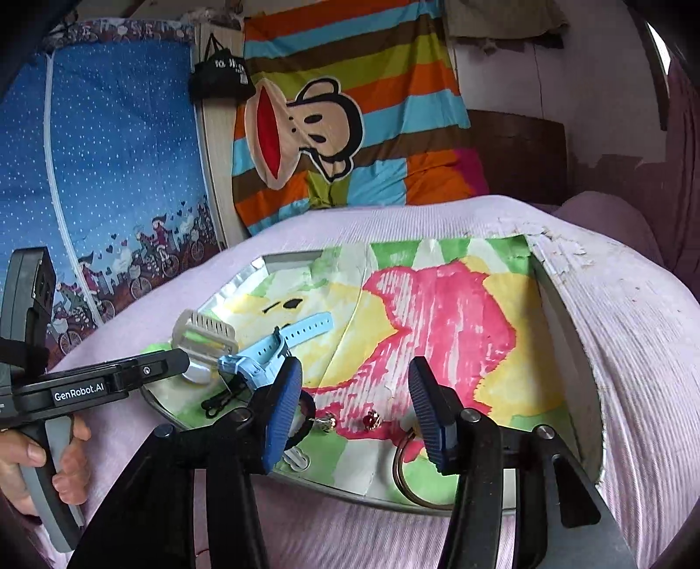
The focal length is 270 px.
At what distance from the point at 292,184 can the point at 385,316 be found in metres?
1.15

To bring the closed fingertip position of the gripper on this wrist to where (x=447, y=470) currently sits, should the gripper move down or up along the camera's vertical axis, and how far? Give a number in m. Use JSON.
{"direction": "down", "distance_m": 0.017}

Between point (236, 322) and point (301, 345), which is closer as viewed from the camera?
point (301, 345)

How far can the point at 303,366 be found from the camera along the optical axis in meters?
0.21

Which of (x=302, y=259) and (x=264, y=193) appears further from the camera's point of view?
(x=264, y=193)

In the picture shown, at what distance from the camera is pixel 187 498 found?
48 millimetres

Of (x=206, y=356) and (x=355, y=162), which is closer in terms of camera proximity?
(x=206, y=356)

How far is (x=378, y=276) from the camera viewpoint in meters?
0.29

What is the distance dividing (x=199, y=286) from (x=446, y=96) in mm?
1445

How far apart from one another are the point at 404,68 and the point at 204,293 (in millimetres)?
1513

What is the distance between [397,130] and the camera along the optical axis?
116.2 centimetres

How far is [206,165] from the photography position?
109.5 centimetres

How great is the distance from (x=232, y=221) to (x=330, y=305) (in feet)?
4.31

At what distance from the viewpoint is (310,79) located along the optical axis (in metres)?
1.18

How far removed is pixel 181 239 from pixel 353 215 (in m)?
0.86

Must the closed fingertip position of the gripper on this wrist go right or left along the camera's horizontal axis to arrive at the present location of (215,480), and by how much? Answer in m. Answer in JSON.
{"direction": "left", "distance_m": 0.035}

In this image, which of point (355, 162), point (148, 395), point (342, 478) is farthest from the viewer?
point (355, 162)

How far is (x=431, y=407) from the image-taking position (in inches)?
3.32

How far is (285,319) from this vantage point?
0.28 metres

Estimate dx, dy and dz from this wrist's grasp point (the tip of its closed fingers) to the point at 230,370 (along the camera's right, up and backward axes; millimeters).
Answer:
(-83, -15, -35)

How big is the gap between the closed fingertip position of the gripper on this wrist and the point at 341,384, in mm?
69

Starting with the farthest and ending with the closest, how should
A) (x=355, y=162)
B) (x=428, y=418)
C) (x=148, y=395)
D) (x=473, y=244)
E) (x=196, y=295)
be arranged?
(x=355, y=162), (x=196, y=295), (x=473, y=244), (x=148, y=395), (x=428, y=418)

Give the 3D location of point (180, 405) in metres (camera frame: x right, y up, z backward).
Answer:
(-0.153, -0.099, -0.191)

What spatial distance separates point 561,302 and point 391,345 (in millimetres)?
148

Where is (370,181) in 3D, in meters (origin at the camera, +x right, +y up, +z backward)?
(0.086, 0.522, -1.163)

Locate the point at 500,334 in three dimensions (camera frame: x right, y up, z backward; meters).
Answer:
(0.122, -0.032, -0.195)

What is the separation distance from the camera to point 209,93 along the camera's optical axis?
2.832 ft
